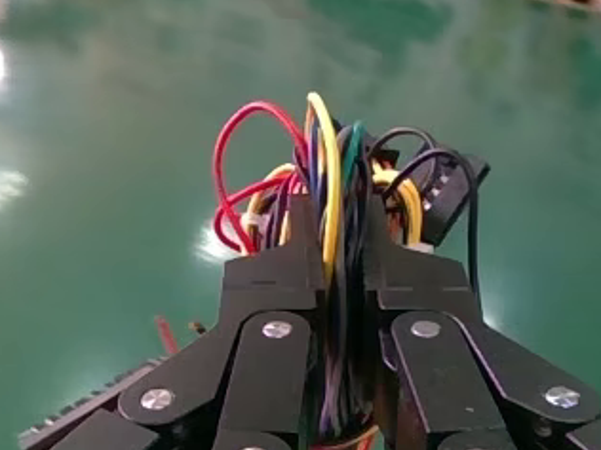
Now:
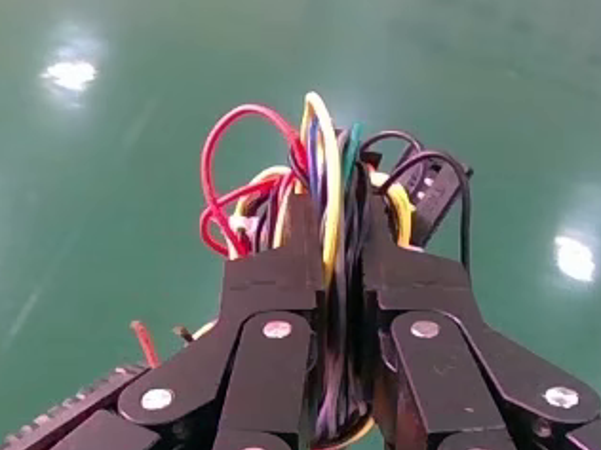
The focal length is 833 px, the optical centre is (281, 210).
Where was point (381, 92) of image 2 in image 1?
[526, 264]
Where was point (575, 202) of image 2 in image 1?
out of view
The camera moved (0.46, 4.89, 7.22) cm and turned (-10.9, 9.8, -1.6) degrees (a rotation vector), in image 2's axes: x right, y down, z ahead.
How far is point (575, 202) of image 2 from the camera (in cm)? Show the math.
Same point in image 1: out of view, so can't triangulate
Depth ≈ 237.8 cm
